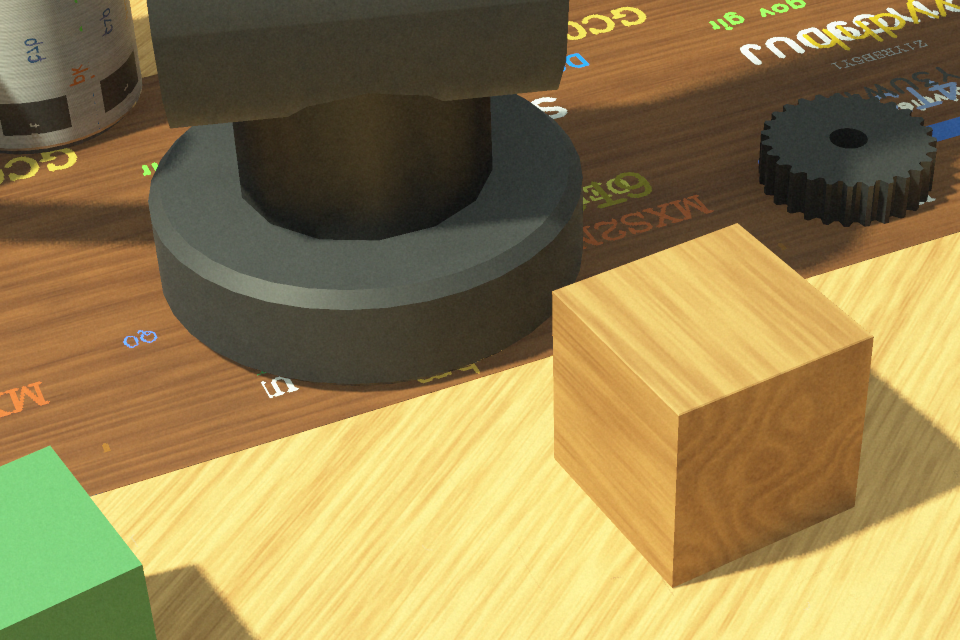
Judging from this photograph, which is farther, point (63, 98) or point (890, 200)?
point (63, 98)

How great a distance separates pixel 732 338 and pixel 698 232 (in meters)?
0.14

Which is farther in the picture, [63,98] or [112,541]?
[63,98]

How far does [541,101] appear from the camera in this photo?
0.70 meters

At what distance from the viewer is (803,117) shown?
0.66m

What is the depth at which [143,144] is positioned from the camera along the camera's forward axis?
0.69 m

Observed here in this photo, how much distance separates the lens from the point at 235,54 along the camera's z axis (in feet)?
1.71

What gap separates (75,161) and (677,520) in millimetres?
284

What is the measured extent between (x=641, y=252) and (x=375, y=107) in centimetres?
11.8

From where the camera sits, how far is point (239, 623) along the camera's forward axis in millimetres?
504

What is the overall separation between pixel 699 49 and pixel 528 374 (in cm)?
19.8

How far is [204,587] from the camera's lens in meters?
0.52

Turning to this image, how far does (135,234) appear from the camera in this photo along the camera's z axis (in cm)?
64.4

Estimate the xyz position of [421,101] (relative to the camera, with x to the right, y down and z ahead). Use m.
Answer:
(-0.016, -0.061, 0.554)

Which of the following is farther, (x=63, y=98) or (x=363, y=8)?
(x=63, y=98)

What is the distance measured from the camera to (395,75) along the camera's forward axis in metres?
0.54

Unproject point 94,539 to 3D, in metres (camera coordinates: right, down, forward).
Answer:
(-0.089, 0.051, 0.457)
